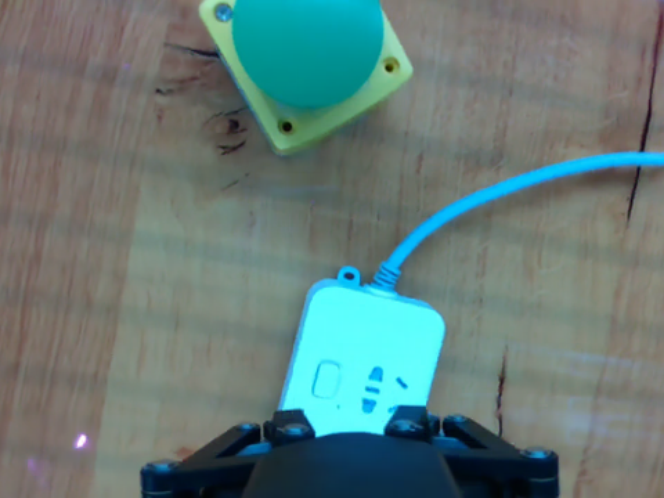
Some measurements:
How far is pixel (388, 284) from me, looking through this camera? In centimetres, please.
33.4 centimetres.
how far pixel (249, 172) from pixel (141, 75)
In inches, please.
2.9 inches.
